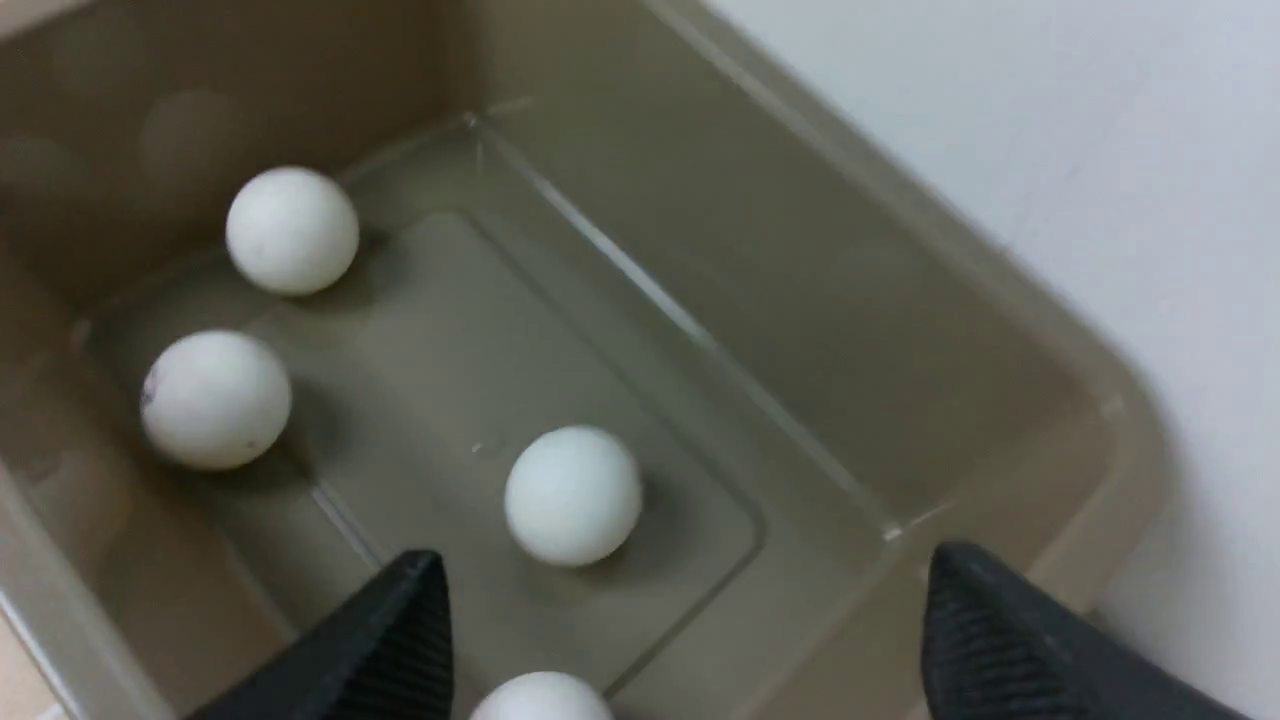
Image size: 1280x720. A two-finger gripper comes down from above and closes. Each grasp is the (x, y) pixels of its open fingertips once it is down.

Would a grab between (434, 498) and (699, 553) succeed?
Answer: Yes

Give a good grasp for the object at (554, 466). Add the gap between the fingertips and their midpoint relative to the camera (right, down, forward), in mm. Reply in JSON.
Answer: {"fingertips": [[472, 497], [668, 523]], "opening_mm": 62, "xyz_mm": [-28, 42, 286]}

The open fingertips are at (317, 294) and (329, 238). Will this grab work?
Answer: No

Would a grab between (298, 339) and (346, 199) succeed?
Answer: Yes

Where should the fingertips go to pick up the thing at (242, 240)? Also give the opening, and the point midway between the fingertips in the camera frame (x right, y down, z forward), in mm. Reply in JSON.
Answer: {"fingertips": [[208, 287], [393, 239]], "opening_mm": 63, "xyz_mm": [-123, -39, 316]}

